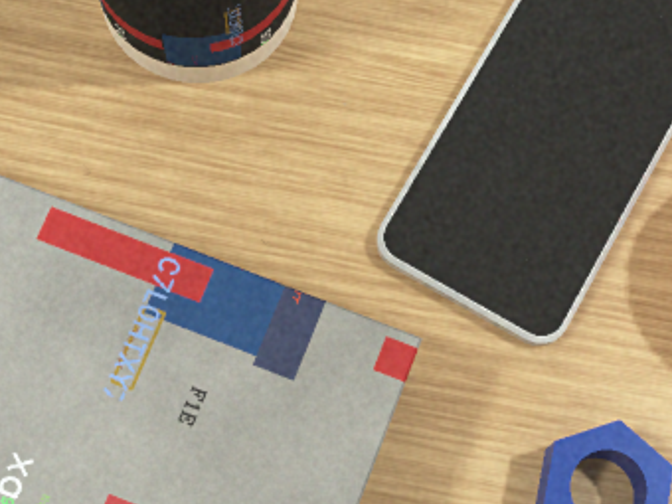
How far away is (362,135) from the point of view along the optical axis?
0.548 metres

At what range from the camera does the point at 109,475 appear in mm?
462

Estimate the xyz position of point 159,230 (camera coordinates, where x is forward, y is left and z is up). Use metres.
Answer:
(0.538, 0.060, 0.007)

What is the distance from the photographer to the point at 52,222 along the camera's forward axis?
0.480 metres

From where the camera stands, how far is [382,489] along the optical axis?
0.518 m

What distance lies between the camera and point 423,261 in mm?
529

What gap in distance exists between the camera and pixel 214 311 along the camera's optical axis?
0.475m

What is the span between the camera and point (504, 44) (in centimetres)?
55.0

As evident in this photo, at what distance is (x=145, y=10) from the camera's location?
49.7 cm

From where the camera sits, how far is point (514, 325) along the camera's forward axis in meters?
0.525
